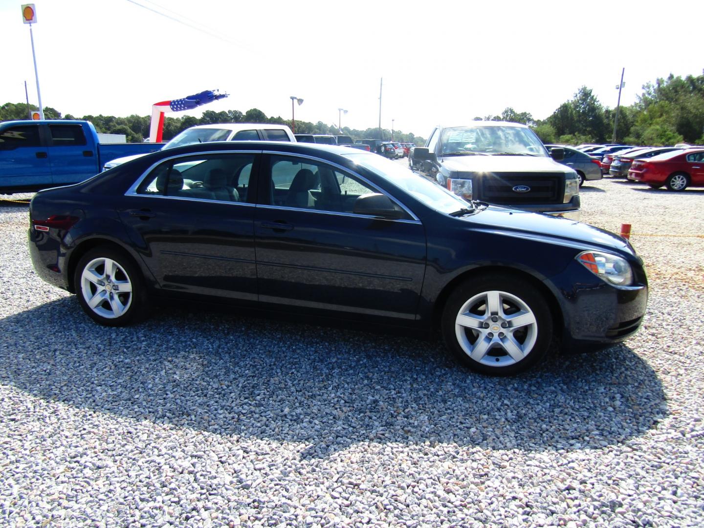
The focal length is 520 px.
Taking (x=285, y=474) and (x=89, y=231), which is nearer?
(x=285, y=474)

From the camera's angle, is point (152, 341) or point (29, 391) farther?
point (152, 341)

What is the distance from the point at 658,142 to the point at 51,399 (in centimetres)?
5720

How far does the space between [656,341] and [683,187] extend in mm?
17614

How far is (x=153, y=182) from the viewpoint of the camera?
4.52 meters

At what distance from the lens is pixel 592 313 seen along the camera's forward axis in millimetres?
3561

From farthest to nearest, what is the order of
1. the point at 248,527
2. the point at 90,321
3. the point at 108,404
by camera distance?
the point at 90,321 > the point at 108,404 > the point at 248,527

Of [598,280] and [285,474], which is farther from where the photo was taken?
[598,280]

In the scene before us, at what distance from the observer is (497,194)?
6828mm

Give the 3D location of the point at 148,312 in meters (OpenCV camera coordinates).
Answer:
(-1.82, 0.43, 4.66)

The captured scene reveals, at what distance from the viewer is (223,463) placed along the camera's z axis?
2750 mm

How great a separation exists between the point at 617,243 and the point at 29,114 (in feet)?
252

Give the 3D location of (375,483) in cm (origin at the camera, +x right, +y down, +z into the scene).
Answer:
(12, 109, 260)

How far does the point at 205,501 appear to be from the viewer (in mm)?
2451

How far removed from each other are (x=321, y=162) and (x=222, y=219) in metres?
0.92

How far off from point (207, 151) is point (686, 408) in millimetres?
4030

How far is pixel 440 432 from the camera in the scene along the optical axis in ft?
10.0

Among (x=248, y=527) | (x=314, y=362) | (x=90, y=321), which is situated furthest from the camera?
(x=90, y=321)

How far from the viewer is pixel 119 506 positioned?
2.41 metres

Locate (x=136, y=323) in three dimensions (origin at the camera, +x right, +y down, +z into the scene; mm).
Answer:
(-1921, 534, 4660)

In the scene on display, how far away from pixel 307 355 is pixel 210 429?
1156 mm

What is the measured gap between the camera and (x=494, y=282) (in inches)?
143

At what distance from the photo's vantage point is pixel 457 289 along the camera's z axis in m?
3.72
